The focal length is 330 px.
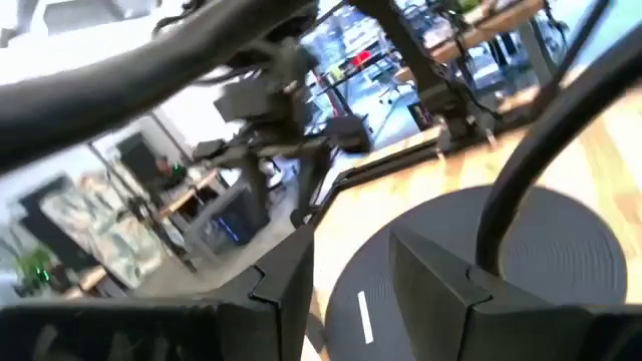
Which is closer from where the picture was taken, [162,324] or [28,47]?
[162,324]

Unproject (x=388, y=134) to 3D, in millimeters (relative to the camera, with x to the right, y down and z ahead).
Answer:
(707, -529, 3514)

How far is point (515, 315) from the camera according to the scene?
4.6 centimetres

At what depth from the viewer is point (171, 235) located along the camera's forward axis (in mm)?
3522

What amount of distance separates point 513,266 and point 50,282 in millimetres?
3146

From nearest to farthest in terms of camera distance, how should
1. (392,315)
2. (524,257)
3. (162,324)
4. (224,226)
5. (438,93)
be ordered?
(162,324)
(524,257)
(392,315)
(438,93)
(224,226)

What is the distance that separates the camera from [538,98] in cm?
60.4

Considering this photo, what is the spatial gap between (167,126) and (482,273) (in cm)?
439.8

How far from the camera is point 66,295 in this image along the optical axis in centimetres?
234.6

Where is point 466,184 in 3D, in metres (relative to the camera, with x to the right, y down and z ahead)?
(0.257, 0.000, 0.580)

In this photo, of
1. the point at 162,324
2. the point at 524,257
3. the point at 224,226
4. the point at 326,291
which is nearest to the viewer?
the point at 162,324

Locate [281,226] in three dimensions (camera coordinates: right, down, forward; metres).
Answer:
(-0.421, 0.425, 3.268)

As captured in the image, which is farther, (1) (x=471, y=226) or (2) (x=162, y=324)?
(1) (x=471, y=226)

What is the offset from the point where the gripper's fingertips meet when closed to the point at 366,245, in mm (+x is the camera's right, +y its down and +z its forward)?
(71, 95, 496)

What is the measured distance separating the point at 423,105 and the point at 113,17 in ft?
14.38

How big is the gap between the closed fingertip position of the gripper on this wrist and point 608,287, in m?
0.33

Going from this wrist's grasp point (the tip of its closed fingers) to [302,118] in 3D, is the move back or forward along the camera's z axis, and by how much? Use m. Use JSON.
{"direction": "forward", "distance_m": 0.208}

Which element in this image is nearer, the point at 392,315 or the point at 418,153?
the point at 392,315

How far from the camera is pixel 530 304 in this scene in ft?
0.19

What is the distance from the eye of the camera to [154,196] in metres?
3.64

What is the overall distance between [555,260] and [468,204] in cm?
18.0

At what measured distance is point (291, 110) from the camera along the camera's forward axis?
0.31m

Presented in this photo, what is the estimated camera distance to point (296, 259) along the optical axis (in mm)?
78

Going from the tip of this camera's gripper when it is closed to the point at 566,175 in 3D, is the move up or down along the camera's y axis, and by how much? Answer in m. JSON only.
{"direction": "up", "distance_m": 0.030}

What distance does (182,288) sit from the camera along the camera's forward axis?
134.82 inches

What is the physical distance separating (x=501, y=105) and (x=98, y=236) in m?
4.36

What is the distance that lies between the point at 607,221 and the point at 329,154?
0.32m
